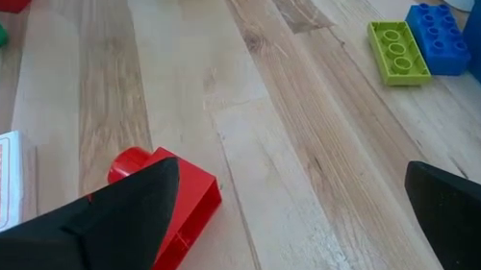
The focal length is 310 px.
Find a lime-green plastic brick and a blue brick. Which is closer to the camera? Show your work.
Lime-green plastic brick: at (404, 70), depth: about 23.2 cm
Blue brick: at (430, 19), depth: about 25.6 cm
Comparison: 23.2 < 25.6
Answer: lime-green plastic brick
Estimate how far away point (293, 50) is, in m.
0.261
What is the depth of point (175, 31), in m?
0.275
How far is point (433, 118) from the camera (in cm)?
22.1
